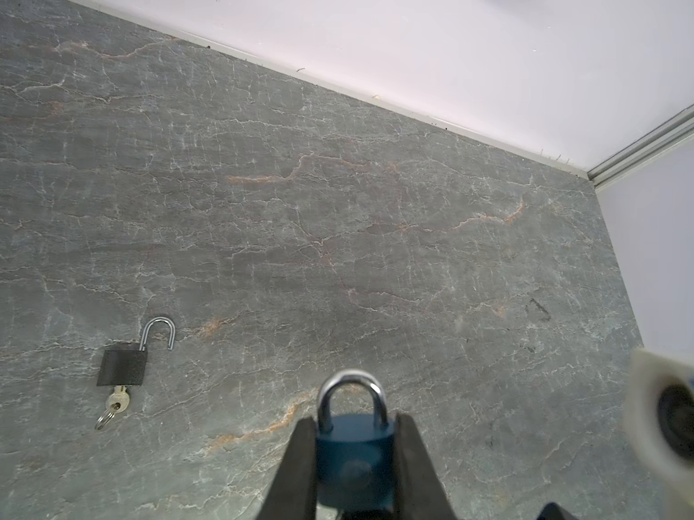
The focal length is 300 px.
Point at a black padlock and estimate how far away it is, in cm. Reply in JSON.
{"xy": [122, 367], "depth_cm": 26.2}
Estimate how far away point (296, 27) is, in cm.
43.4
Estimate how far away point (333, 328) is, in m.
0.348
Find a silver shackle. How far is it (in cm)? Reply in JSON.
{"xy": [347, 376], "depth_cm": 8.9}
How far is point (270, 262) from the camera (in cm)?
35.0
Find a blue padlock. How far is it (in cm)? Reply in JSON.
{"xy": [356, 436], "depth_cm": 8.1}
